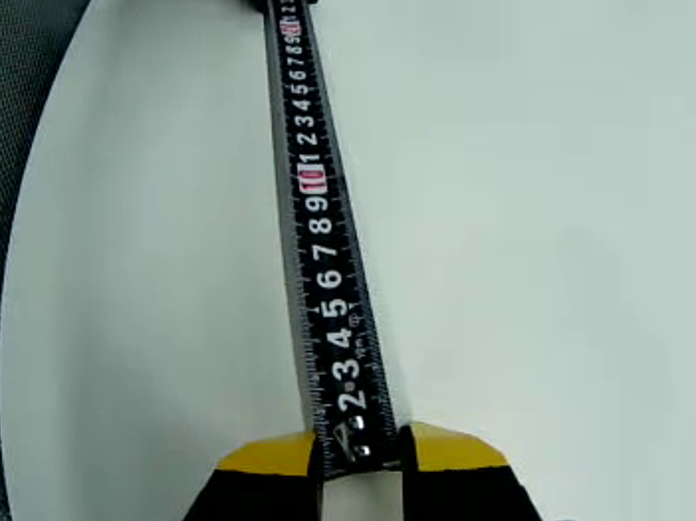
In terms of distance from the camera, does the spot at (167, 109) exceed the spot at (219, 302)? Answer in JSON. Answer: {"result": true}
How far off is the spot at (401, 325) from whoever took this picture (metres)? Answer in JSON. Answer: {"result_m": 0.143}
distance camera the spot at (48, 317)
Use metres. Answer in JSON. Answer: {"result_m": 0.148}
What's the 3D distance the spot at (60, 159) to the spot at (167, 109) (metres)? Answer in JSON. Answer: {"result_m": 0.066}
How far away does the spot at (399, 96) sit from the point where this was shot (metres)? Answer in JSON. Answer: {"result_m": 0.181}
If I'm looking through this camera, how far away is the spot at (387, 104) (metres)? Answer in JSON. Answer: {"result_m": 0.179}
How far into the scene is the spot at (60, 159), counting from the camera (metres)? Answer in JSON. Answer: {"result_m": 0.180}
